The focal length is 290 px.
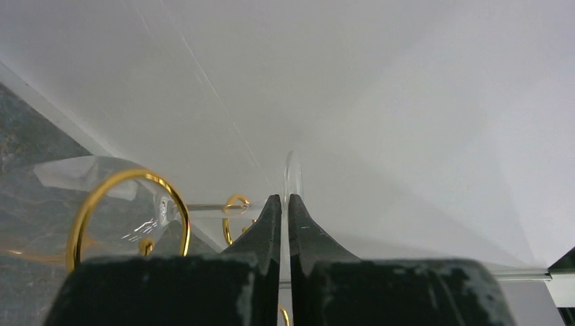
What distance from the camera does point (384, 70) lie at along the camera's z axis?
374 millimetres

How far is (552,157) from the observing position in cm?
50.0

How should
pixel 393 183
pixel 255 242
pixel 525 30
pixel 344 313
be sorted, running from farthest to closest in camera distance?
pixel 393 183, pixel 525 30, pixel 255 242, pixel 344 313

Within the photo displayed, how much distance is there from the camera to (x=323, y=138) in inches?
18.79

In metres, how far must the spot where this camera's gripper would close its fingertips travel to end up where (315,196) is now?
0.48

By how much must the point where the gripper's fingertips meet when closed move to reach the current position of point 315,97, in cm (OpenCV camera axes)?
(3.5, -11.2, 26.2)

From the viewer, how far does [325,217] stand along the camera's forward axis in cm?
69.5

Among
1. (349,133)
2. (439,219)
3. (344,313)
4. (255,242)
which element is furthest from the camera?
(439,219)

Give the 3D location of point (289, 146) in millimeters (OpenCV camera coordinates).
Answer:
(-4, -30, 496)

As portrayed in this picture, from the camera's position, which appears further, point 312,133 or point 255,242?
point 312,133

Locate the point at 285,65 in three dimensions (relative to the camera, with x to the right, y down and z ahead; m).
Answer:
(-0.009, -0.125, 0.372)

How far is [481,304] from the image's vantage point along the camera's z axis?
0.099 feet

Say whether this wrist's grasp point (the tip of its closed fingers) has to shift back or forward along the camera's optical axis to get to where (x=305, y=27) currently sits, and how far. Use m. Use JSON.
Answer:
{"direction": "forward", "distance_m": 0.182}

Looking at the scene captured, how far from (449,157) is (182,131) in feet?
1.49

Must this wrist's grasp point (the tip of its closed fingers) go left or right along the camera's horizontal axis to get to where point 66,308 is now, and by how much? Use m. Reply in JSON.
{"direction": "left", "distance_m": 0.021}

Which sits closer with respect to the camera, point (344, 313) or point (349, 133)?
point (344, 313)

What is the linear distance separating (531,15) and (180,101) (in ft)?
1.45

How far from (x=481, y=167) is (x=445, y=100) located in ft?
0.64

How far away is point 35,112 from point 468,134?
633mm

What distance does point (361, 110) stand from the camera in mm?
429

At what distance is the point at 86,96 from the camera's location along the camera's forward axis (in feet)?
1.37

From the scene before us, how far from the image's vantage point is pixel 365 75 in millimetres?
382

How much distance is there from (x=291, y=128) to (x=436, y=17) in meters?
0.24

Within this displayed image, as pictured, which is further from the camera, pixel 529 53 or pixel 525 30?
pixel 529 53

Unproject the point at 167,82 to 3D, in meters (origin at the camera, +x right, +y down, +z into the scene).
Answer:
(-0.169, -0.111, 0.397)

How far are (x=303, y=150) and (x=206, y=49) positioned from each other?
225 millimetres

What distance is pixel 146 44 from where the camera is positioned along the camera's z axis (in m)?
0.35
